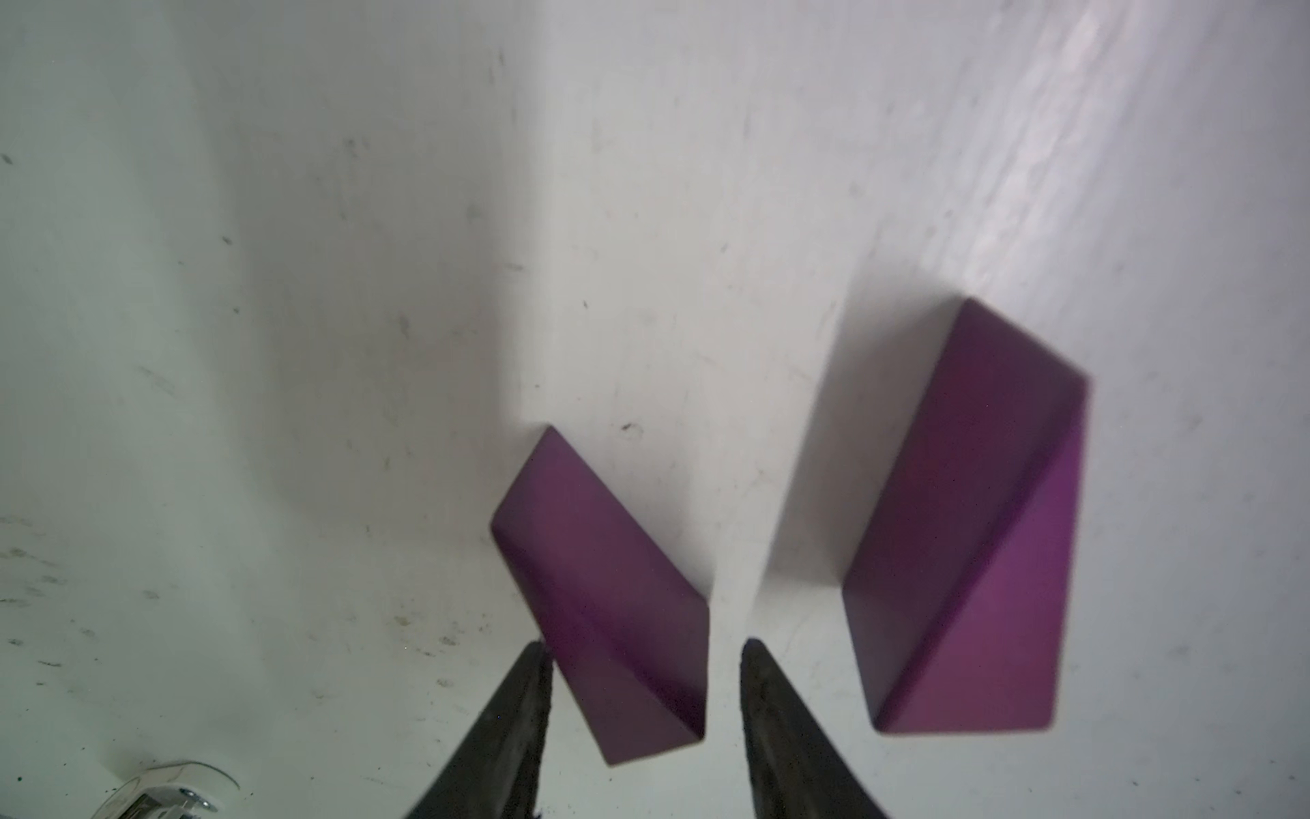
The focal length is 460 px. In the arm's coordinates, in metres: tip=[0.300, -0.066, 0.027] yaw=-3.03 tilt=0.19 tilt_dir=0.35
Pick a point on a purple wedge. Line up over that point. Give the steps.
Purple wedge: at (609, 603)
Spot straight below the gripper: (648, 663)
Gap right in the picture ≈ -0.006 m
Gap up in the picture ≈ 0.019 m
Picture right, in the arm's axes = (cos(yaw), sin(yaw)) = (cos(-3.03), sin(-3.03)) = (-0.994, -0.111)
Picture up, in the arm's axes = (-sin(yaw), cos(yaw)) = (0.111, -0.994)
Move = gap right · picture right + gap up · picture up = -0.006 · (-0.994, -0.111) + 0.019 · (0.111, -0.994) = (0.008, -0.018) m
New position = tip + move = (0.300, -0.066) + (0.008, -0.018) = (0.308, -0.084) m
Length of the move = √(0.008² + (-0.018)²) = 0.01970 m
Lined up already (within 0.02 m)? 0.01970 < 0.02, so yes
